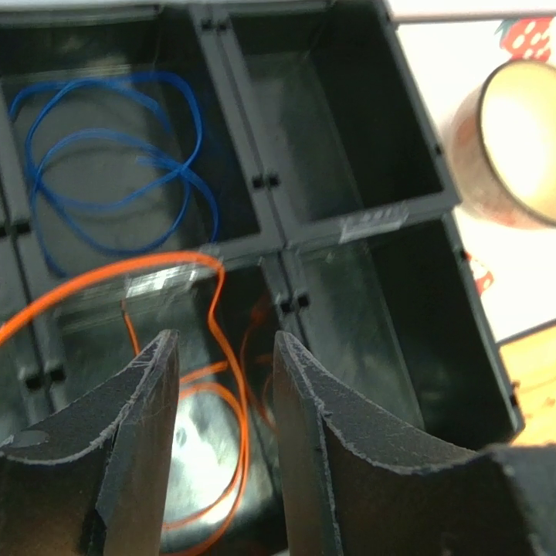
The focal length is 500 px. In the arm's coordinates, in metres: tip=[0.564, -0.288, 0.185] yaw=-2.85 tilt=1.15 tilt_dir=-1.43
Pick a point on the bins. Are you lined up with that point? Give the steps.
Bins: at (272, 185)
Where the gripper would land, going straight down: (141, 377)
Error right in the picture ~ 0.050 m
Error up in the picture ~ 0.094 m
Picture right, in the arm's axes = (cos(yaw), sin(yaw)) = (cos(-2.85), sin(-2.85)) = (-0.958, -0.287)
Picture up, in the arm's axes = (-sin(yaw), cos(yaw)) = (0.287, -0.958)
Move = error right * picture right + error up * picture up = 0.050 * (-0.958, -0.287) + 0.094 * (0.287, -0.958) = (-0.021, -0.104) m
New position = tip + move = (0.564, -0.288) + (-0.021, -0.104) = (0.543, -0.392) m
Distance to move = sqrt((-0.021)**2 + (-0.104)**2) = 0.106 m
Lined up (within 0.02 m)? 0.106 >= 0.02, so no
